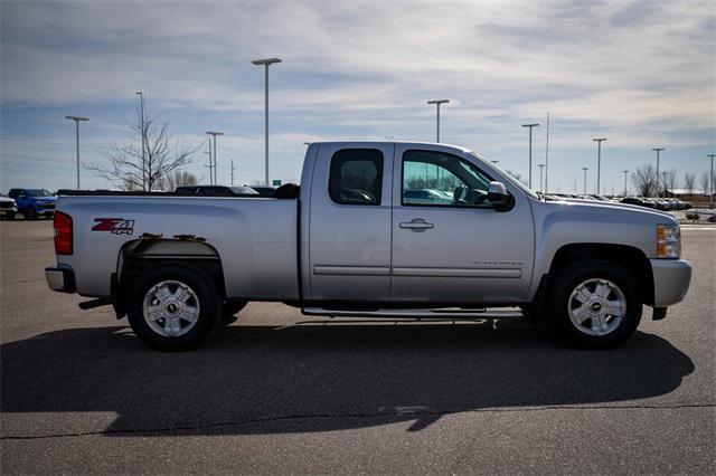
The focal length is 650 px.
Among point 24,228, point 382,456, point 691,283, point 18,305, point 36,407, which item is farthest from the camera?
point 24,228

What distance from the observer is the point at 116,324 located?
308 inches

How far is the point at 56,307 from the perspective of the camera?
8820mm

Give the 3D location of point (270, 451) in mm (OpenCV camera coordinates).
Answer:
(-522, 1274, 3883)

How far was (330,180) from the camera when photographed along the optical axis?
6441mm

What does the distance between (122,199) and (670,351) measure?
5566 mm

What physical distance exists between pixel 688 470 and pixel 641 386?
65.2 inches

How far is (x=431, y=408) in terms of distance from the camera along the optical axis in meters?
4.67

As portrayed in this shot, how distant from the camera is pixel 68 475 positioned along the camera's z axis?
3588 mm

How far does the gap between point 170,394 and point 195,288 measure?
156cm

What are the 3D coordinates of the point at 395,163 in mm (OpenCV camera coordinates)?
(371, -736, 6461)

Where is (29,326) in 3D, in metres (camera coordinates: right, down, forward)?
(-3.78, 1.02, 7.52)

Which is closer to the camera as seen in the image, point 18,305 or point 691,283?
point 18,305

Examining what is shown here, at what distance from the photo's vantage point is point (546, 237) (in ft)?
20.7

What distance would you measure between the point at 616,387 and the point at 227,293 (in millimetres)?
3646

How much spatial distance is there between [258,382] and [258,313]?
10.9ft

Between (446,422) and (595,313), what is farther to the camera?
(595,313)

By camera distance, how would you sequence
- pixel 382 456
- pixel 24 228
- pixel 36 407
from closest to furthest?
pixel 382 456 → pixel 36 407 → pixel 24 228

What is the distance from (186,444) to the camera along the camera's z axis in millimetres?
3990

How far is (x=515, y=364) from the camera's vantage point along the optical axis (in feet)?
19.3

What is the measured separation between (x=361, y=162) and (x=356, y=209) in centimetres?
53

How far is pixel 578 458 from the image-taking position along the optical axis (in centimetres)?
377

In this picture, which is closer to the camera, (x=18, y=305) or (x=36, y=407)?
(x=36, y=407)
